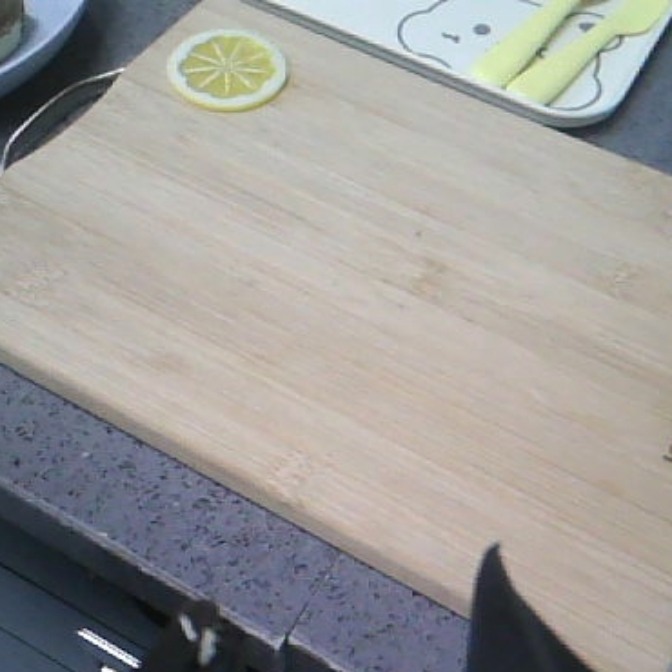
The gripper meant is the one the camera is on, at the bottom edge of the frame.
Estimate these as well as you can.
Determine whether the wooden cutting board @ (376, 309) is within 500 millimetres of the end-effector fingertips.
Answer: Yes.
